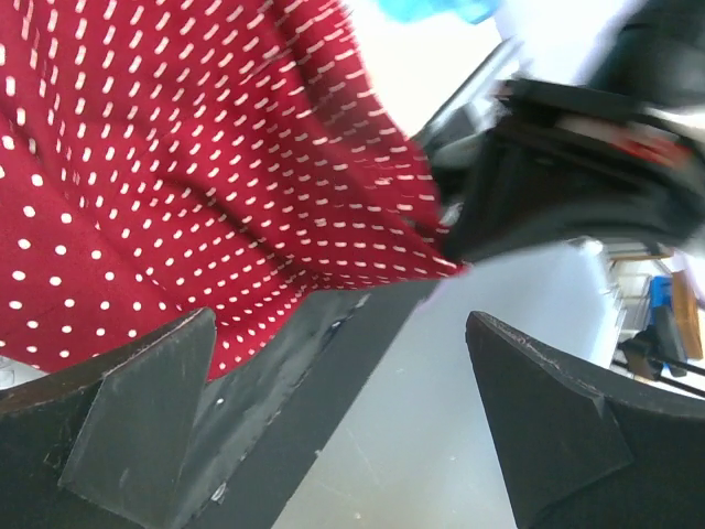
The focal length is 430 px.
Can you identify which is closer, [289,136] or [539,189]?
[539,189]

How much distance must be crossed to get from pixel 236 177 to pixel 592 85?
195mm

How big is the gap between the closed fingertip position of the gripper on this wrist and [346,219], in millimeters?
126

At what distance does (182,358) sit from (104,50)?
18.7cm

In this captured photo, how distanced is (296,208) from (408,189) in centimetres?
7.2

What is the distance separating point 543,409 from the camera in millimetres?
93

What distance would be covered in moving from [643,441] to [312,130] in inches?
8.95

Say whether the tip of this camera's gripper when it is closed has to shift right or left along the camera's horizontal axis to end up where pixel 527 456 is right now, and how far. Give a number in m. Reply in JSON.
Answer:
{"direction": "right", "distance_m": 0.045}

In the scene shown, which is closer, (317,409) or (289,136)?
(289,136)

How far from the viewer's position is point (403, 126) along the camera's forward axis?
43.4cm

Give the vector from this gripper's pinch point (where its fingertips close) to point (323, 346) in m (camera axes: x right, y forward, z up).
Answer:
(-0.015, 0.203, -0.045)

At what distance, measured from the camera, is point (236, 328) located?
0.26 meters

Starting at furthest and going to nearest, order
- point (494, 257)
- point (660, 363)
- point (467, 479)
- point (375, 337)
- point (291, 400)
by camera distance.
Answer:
point (660, 363) > point (467, 479) > point (375, 337) > point (291, 400) > point (494, 257)

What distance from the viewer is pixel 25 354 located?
0.20 meters

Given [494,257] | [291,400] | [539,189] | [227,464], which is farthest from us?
[291,400]

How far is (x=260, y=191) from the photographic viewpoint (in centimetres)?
27.3

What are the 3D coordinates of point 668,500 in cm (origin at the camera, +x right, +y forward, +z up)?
(4.6, 6.1, -3.3)

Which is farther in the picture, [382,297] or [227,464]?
[382,297]

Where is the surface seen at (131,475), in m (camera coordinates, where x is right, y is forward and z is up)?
(-0.046, 0.093, -0.045)

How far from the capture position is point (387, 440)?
1.295ft

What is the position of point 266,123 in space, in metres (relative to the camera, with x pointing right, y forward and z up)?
(-0.047, 0.260, 0.087)

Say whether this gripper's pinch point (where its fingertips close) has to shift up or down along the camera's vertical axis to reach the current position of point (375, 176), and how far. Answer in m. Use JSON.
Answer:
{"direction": "up", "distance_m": 0.071}

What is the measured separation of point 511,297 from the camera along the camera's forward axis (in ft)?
1.84

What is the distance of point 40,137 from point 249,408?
206 millimetres

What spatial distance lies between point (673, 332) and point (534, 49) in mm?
1641

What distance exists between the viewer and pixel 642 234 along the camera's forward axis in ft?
0.62

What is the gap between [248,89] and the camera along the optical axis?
25.4 centimetres
